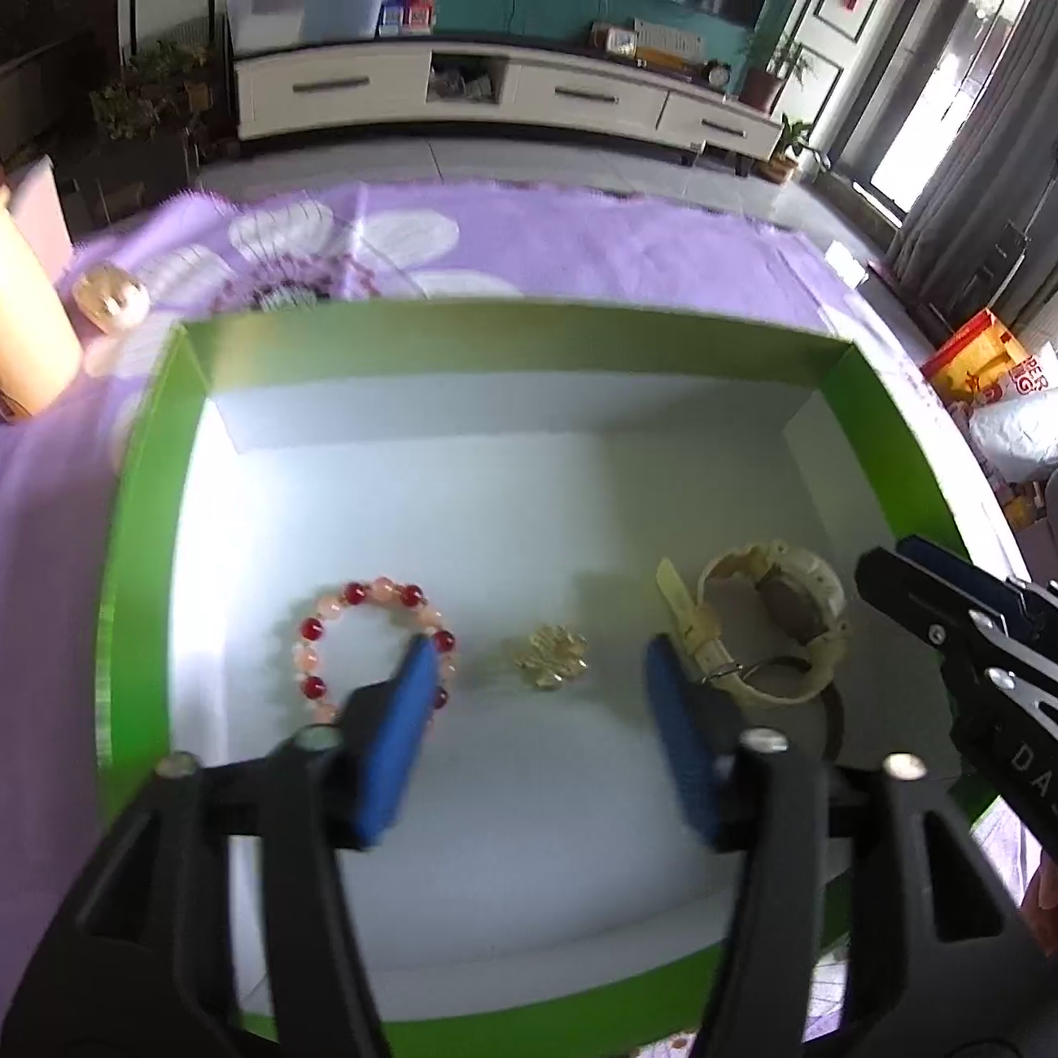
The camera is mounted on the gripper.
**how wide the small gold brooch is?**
2.4 cm

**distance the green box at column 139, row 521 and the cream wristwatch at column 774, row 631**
22.8 cm

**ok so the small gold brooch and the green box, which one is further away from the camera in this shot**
the small gold brooch

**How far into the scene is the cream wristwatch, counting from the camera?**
19.1 cm

